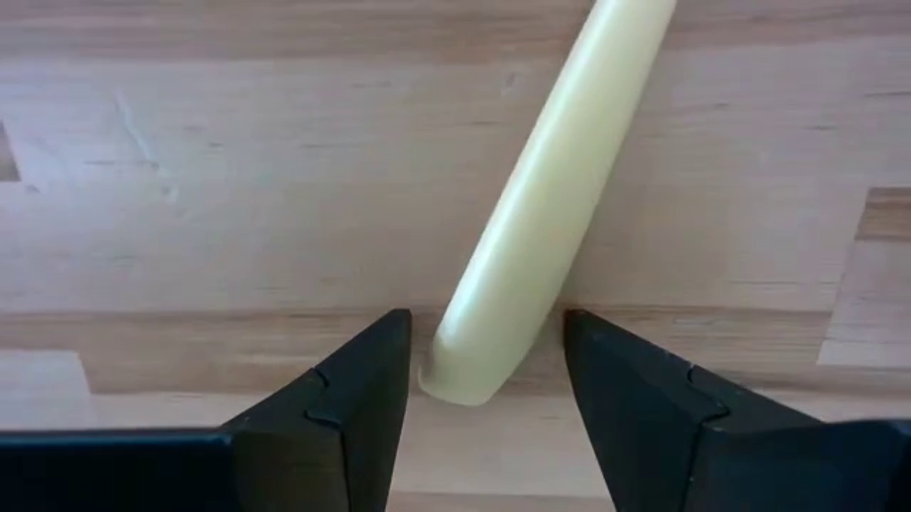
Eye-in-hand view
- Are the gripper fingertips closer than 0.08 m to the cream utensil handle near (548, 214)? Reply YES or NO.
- YES
